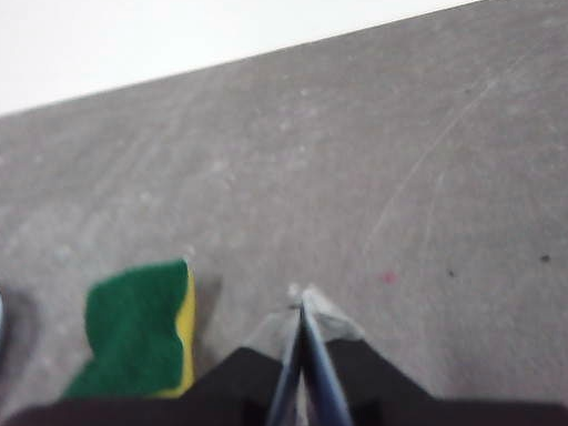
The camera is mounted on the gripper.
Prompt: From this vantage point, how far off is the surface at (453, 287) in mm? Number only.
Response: 284

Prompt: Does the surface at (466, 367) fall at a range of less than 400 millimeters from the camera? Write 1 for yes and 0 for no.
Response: 1

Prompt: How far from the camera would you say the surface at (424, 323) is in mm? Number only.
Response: 270

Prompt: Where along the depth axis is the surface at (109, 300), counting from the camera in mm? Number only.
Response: 311

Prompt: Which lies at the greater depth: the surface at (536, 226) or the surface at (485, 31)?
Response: surface at (485, 31)

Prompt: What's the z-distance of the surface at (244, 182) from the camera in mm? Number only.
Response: 452

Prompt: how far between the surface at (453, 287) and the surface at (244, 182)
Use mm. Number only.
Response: 226

